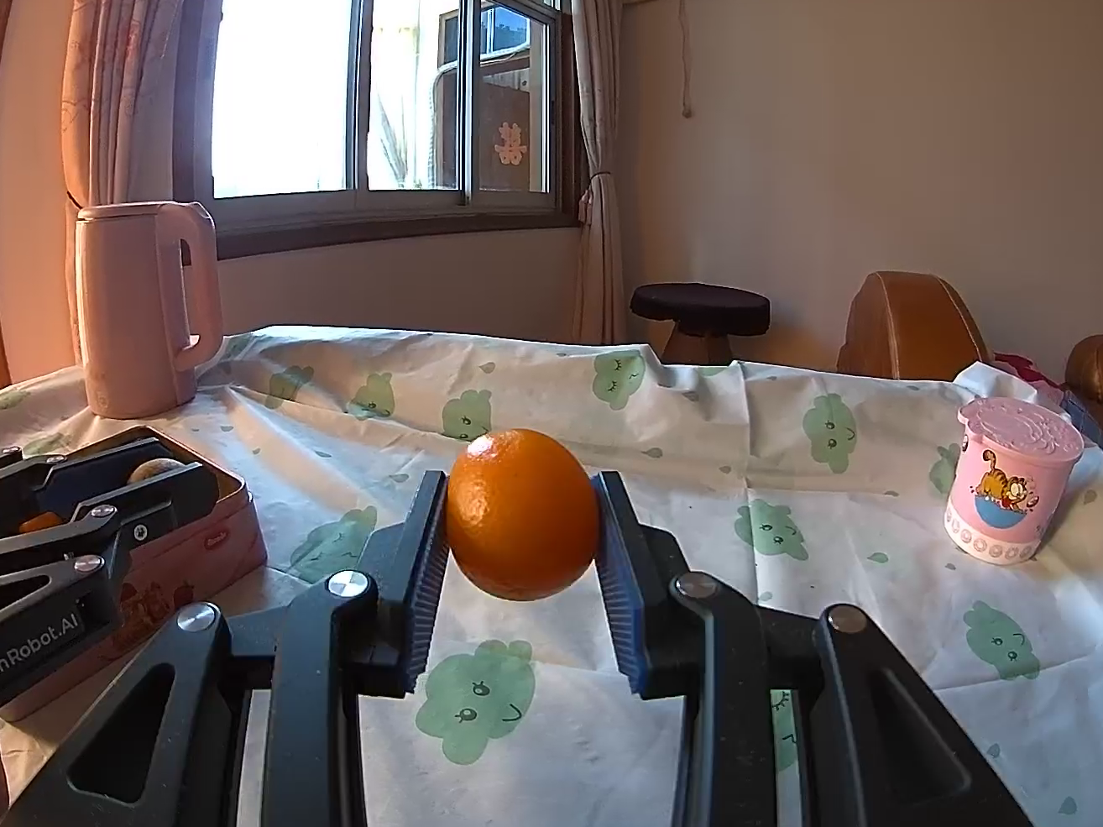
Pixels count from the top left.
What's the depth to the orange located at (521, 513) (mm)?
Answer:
About 99 mm
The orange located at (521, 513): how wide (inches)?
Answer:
About 1.3 in
